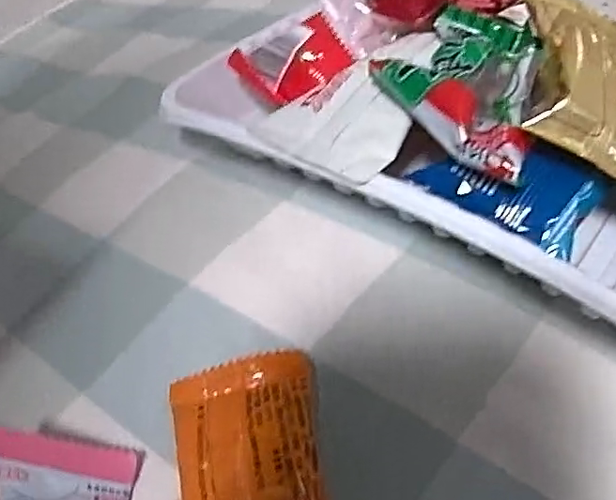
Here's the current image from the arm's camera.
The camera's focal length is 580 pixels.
The z-distance from the camera to the surface at (468, 421) is 15.0 centimetres.
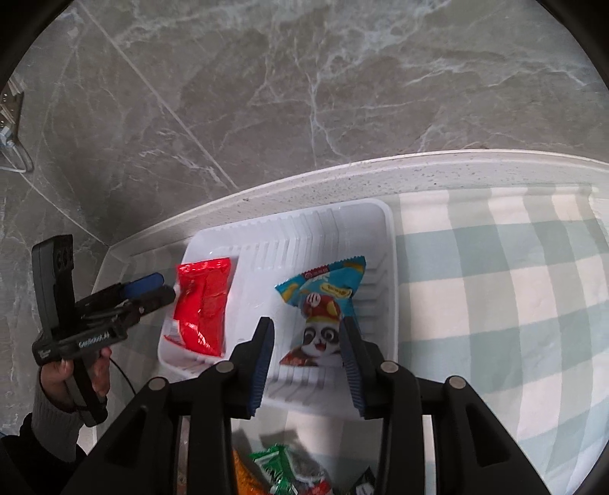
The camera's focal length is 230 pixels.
The z-distance from the camera to the surface at (285, 288) is 20.4 centimetres.
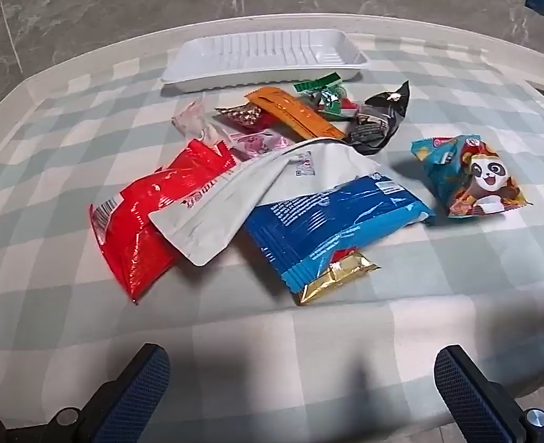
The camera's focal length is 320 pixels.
The z-distance from the camera to the surface at (310, 183) is 19.6 centimetres.
